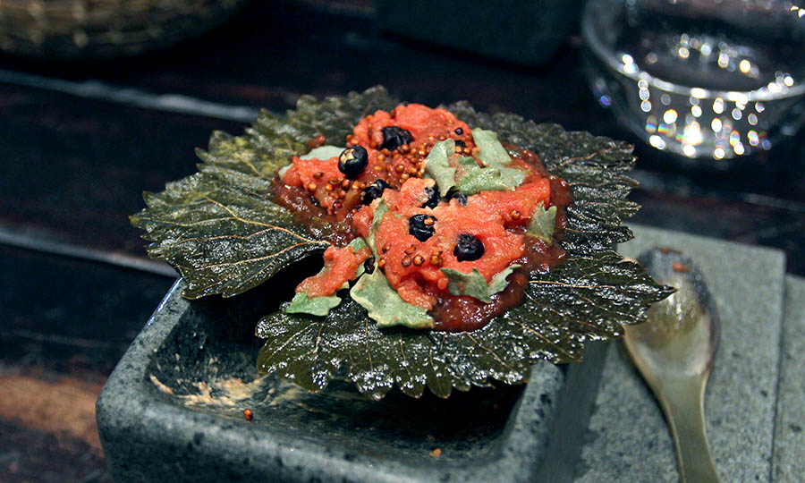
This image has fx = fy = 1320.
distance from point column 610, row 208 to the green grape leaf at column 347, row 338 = 3 inches.
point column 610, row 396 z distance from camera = 12 inches.
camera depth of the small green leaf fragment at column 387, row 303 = 10 inches.
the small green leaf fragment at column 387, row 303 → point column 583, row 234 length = 2 inches.
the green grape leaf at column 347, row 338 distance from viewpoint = 10 inches.
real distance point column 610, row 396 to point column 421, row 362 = 3 inches.
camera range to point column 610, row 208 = 11 inches.
